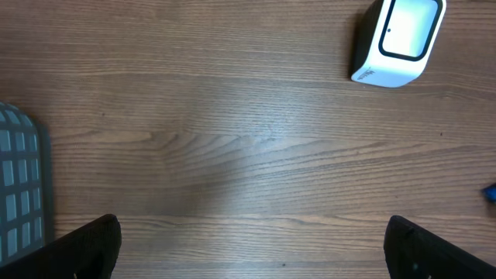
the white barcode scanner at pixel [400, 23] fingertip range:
37cm.
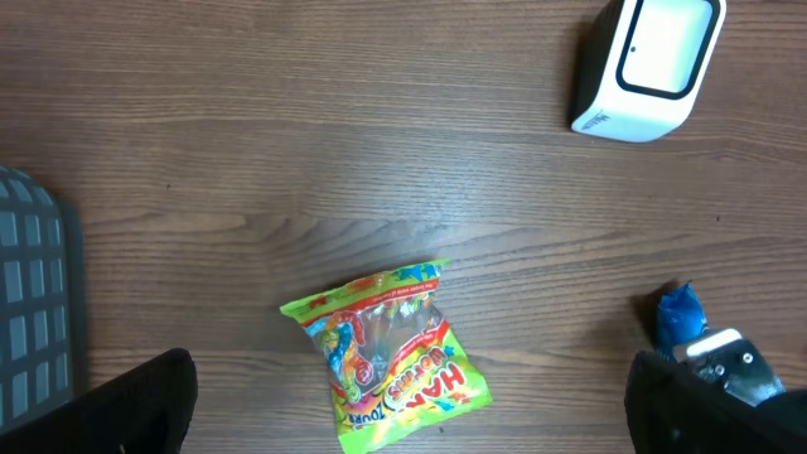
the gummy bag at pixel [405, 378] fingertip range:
28cm.
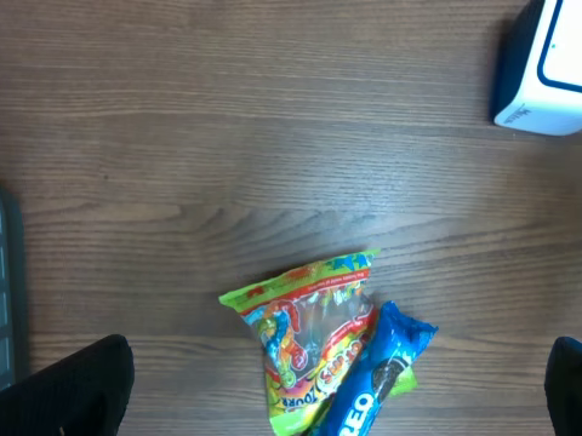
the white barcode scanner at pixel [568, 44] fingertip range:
37cm.
